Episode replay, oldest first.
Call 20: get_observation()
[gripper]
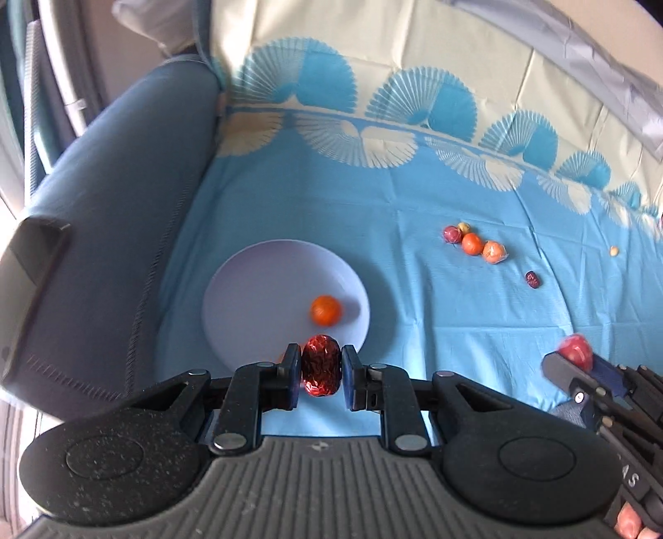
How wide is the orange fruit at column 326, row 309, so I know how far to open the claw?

Roughly 1.5 inches

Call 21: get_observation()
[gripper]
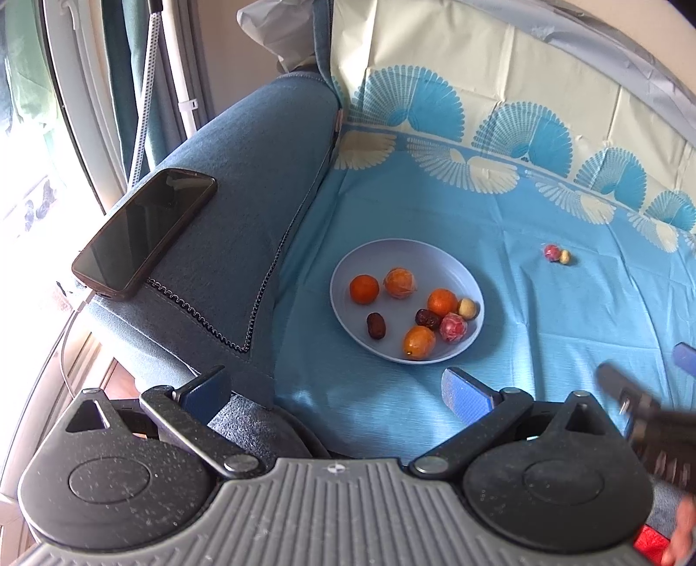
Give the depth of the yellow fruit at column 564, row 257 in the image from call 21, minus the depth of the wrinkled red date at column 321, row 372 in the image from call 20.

12.8 inches

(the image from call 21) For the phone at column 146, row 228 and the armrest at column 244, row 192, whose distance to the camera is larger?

The armrest

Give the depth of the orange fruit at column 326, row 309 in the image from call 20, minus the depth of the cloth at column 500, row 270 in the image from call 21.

-4.0 inches

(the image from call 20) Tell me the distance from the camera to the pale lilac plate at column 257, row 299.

Roughly 14.8 inches

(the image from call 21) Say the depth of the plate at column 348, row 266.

Roughly 16.5 inches

